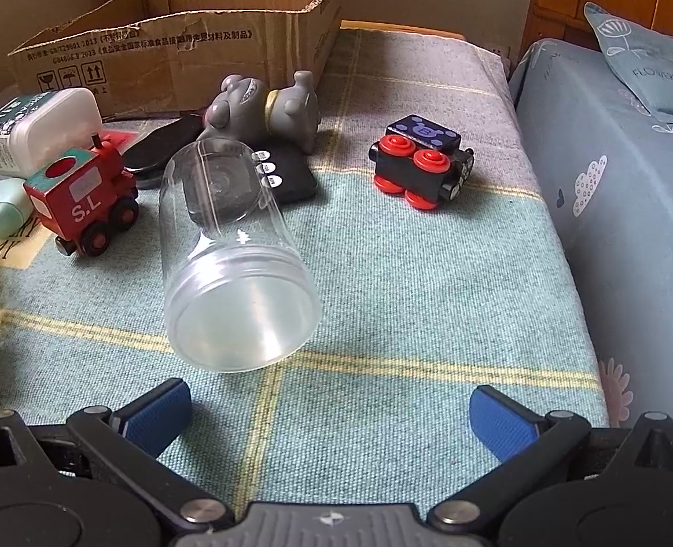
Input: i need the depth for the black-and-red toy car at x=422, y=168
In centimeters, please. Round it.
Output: 21 cm
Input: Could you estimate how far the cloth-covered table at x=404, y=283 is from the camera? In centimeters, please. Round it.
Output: 19 cm
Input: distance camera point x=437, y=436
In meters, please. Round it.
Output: 0.14 m
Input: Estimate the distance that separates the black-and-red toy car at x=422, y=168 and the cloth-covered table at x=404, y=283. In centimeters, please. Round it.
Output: 6 cm
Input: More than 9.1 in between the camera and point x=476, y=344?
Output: nope
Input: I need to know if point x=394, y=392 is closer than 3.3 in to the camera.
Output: nope
